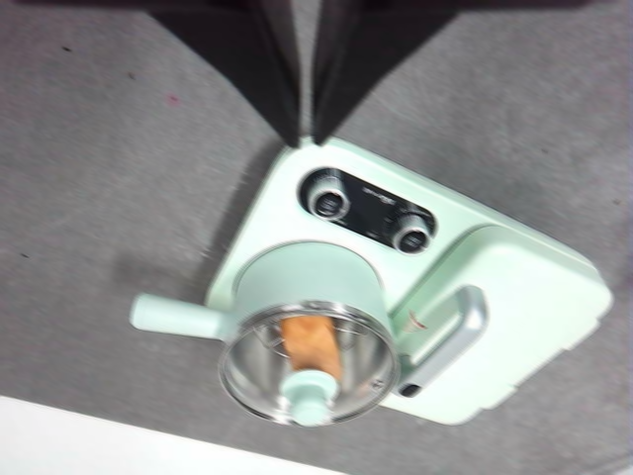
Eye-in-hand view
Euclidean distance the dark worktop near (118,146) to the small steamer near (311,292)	22.8 cm
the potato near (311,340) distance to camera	38.8 cm
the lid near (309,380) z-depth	37.1 cm
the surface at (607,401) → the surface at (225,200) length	65.3 cm
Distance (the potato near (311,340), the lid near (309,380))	3.4 cm
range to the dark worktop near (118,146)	41.7 cm
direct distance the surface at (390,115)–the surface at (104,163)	27.2 cm
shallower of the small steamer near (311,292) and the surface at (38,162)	the small steamer near (311,292)
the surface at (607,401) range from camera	68.0 cm
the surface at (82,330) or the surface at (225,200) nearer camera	the surface at (225,200)
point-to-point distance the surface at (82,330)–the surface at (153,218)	20.9 cm
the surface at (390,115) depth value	40.2 cm
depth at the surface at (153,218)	46.5 cm
